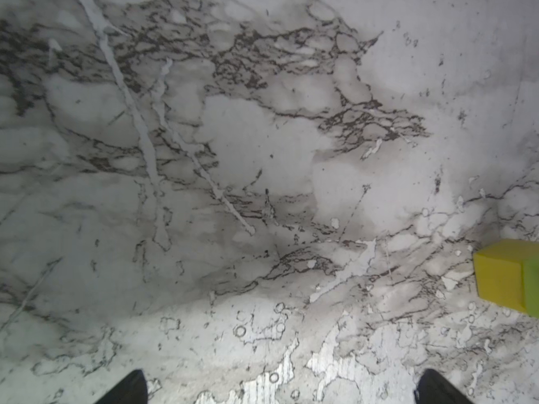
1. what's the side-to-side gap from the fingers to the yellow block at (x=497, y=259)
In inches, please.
right 5.1 in
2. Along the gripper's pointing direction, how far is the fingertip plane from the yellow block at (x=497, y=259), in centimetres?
7.4 cm
